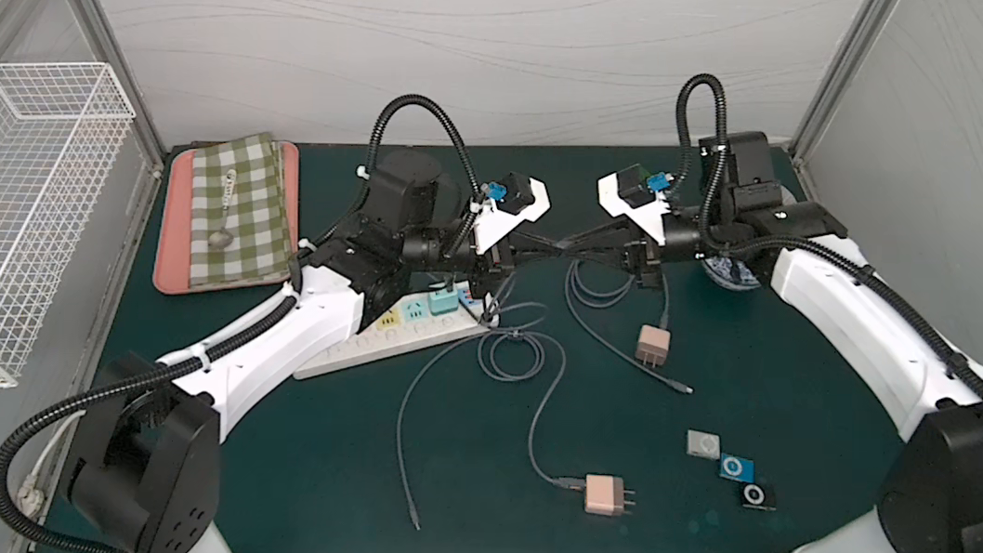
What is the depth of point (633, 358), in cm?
97.4
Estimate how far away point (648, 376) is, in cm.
96.5
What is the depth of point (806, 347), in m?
0.561
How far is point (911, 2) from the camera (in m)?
0.991
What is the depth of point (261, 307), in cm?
54.9
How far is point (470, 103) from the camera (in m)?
1.193
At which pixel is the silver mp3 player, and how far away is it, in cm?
(699, 443), 89.0 cm
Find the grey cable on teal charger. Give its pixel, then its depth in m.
(401, 474), 0.874 m
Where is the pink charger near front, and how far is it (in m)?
(605, 494), 0.828 m
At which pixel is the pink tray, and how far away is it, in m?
(172, 269), 1.055 m
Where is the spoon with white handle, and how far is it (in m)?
(223, 240), 1.091 m
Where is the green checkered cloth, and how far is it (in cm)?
(260, 219), 111.6 cm
